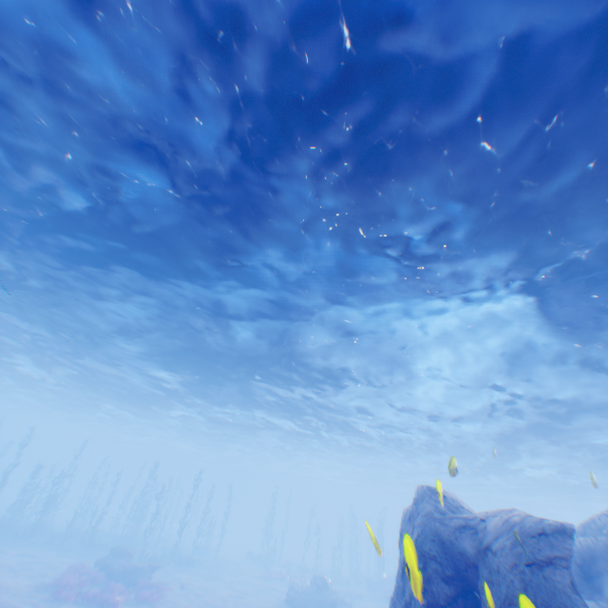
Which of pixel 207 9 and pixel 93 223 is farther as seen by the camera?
pixel 93 223

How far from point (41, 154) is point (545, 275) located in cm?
1508

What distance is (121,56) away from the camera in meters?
6.25

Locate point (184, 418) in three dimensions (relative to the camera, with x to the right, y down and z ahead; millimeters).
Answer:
(-14045, 13486, 35812)

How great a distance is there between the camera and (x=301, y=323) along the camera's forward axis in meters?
13.8

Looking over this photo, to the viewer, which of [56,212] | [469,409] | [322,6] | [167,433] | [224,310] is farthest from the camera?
[167,433]

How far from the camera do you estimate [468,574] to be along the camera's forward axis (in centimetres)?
611

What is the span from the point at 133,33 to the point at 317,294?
28.0ft

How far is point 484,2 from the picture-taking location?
15.8 feet

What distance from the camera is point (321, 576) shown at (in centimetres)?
2377

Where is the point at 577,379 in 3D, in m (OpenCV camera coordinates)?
(12.47, 3.45, 13.88)

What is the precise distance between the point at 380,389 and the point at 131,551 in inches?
874

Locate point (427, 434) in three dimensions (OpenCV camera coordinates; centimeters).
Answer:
(1018, 1073, 2497)

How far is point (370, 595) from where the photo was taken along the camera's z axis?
102 ft

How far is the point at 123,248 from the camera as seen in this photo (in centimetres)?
1141

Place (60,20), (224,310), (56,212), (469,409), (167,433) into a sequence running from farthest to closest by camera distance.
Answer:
(167,433), (469,409), (224,310), (56,212), (60,20)

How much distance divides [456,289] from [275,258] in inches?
247

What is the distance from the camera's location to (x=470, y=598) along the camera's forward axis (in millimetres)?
6023

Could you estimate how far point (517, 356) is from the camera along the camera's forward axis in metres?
13.1

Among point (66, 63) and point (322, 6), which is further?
point (66, 63)

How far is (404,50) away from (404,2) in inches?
25.4

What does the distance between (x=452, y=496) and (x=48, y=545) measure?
35.6 meters

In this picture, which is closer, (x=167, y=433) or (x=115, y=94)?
(x=115, y=94)
